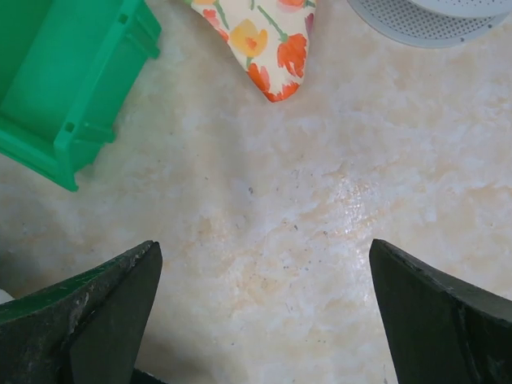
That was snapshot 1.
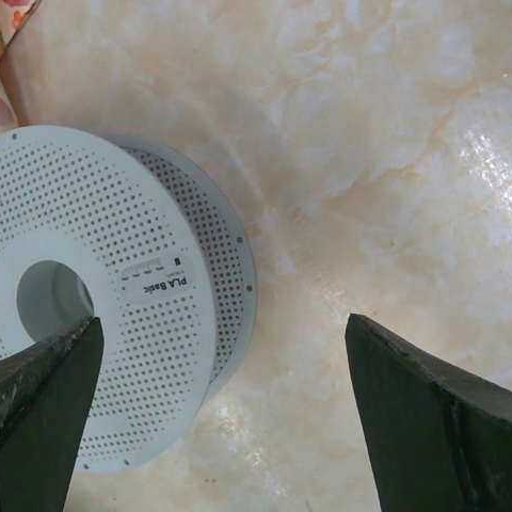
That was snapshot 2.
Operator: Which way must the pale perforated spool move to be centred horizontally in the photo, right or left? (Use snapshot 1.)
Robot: left
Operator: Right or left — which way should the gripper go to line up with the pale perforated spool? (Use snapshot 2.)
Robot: left
